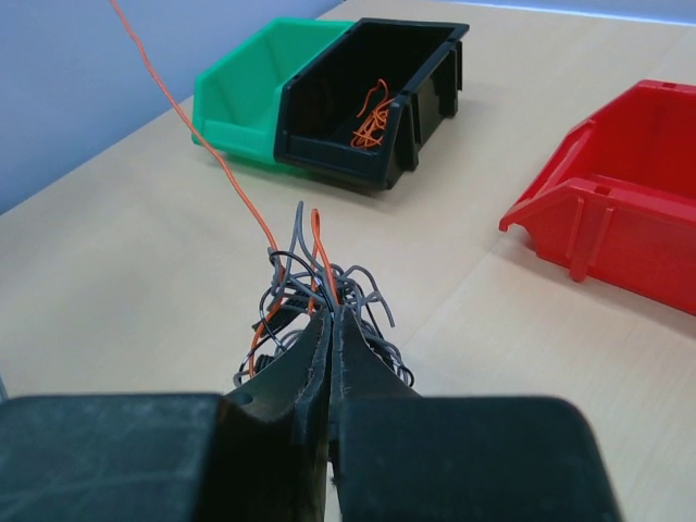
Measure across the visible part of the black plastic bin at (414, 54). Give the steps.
True size ≈ 17.3 cm
Edge pixels: (282, 91), (457, 110)
Apparent size = √((457 − 282)² + (110 − 91)²) = 176 px
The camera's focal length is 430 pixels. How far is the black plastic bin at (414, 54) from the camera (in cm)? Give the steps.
Distance = focal length × true size ÷ apparent size = 430 × 17.3 ÷ 176 = 42.3 cm
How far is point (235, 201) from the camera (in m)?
0.426
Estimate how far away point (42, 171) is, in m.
0.568
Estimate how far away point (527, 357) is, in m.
0.259
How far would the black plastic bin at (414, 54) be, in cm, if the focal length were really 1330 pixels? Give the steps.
Distance = focal length × true size ÷ apparent size = 1330 × 17.3 ÷ 176 = 130.7 cm
